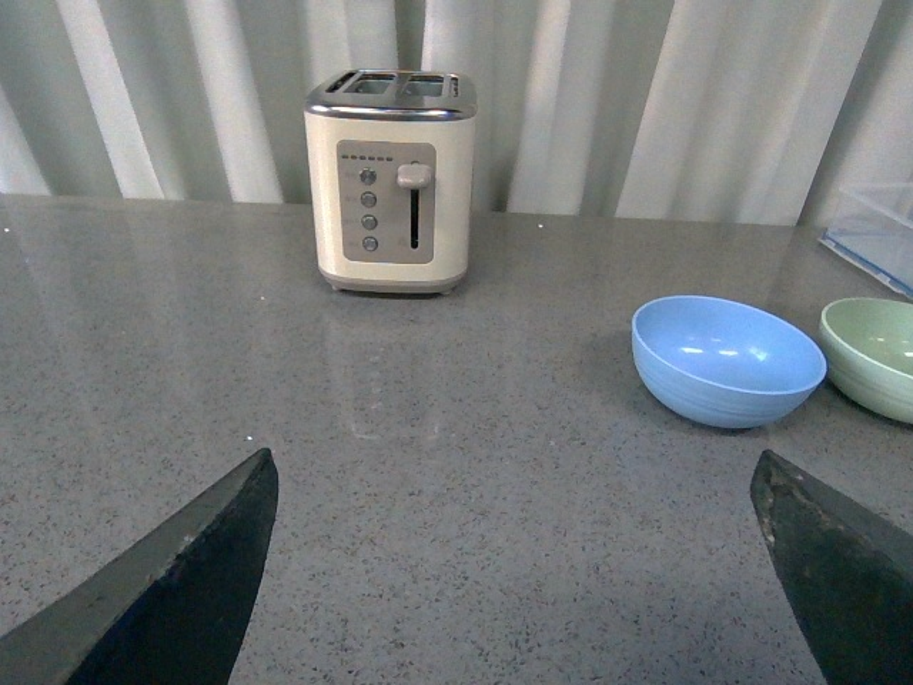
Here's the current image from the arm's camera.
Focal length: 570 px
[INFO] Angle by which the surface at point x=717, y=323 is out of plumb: 19°
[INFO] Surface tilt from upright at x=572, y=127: 5°
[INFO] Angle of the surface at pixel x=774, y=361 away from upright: 26°
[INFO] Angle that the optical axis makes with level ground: 31°
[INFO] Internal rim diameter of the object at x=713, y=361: 126 mm
